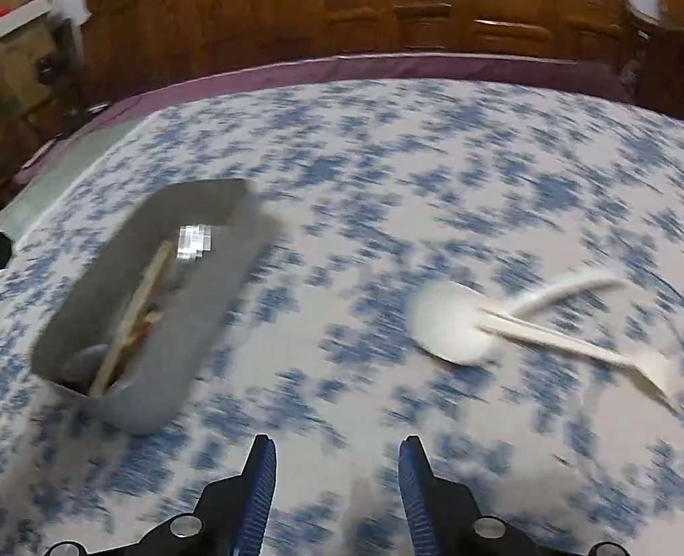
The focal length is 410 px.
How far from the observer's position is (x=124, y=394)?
0.678 feet

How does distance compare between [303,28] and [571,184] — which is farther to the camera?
[303,28]

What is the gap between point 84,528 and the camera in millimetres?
193

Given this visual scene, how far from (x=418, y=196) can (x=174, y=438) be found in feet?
0.902

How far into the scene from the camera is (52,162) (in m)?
0.768

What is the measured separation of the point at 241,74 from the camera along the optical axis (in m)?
1.216

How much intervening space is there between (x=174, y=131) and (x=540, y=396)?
663 millimetres

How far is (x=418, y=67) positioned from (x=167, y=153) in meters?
0.690

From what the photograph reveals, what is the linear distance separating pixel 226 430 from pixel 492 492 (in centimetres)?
15.8

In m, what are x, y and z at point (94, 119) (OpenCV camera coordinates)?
(-1.009, -0.704, 1.412)

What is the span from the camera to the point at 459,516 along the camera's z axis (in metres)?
0.074

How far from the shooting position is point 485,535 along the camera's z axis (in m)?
0.065

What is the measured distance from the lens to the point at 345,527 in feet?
0.590

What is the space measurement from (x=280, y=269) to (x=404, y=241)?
0.098m

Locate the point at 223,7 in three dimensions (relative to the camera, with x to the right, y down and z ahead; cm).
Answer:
(-40.6, -98.7, 120.6)

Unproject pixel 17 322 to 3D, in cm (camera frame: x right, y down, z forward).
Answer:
(-37.5, 3.3, 36.8)

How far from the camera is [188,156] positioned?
1.752 ft

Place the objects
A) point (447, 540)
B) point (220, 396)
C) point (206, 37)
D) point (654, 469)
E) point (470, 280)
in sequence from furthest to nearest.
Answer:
point (206, 37), point (470, 280), point (220, 396), point (654, 469), point (447, 540)

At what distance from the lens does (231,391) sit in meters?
0.251

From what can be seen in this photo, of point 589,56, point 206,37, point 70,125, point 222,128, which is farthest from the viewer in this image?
point 70,125

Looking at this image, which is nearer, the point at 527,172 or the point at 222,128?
the point at 527,172

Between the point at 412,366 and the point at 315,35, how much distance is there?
1.256 meters
